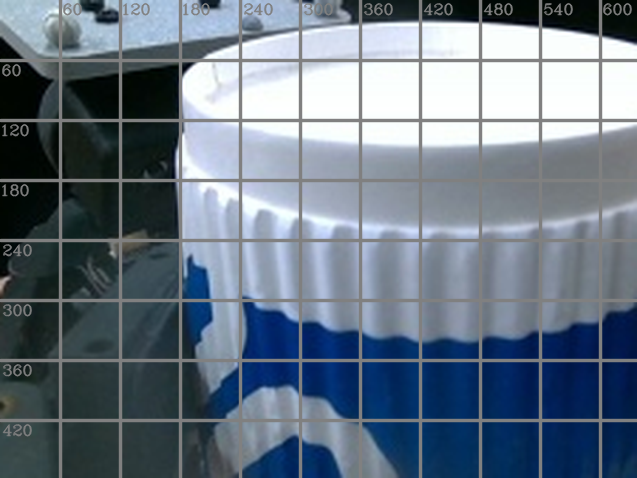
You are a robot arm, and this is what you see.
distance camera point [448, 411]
Roughly 6.0cm from the viewpoint.
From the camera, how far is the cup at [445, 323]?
Close to 5.7cm.
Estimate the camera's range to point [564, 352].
About 5.9cm from the camera.
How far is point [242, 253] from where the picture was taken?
Close to 6.3cm.
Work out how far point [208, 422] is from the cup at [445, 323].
Around 3.5cm.
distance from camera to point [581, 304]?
The camera is 5.8cm from point [581, 304].
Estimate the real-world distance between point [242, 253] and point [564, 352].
They're about 3.4cm apart.
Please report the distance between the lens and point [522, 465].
Its depth is about 6.2cm.
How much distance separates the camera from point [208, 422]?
7.7cm from the camera.
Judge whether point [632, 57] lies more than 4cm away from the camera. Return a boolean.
true
